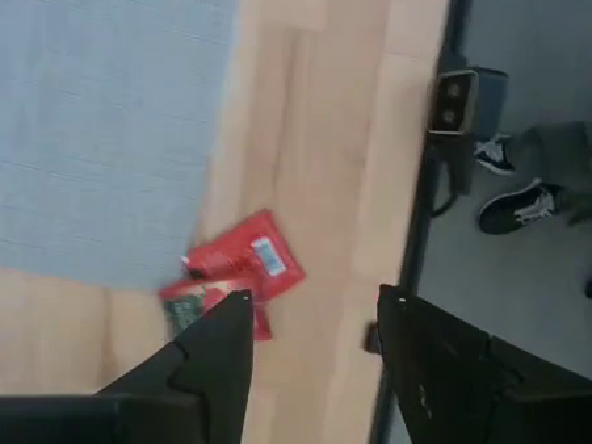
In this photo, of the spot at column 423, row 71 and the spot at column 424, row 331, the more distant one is the spot at column 423, row 71.
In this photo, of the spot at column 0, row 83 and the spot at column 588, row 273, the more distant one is the spot at column 588, row 273.
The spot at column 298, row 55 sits 305 millimeters from the camera.
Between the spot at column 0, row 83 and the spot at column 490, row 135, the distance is 326 millimeters.
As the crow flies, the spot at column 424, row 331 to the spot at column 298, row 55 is 266 millimeters.
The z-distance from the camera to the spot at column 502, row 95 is 291 millimeters.
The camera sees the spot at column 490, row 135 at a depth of 292 millimeters.
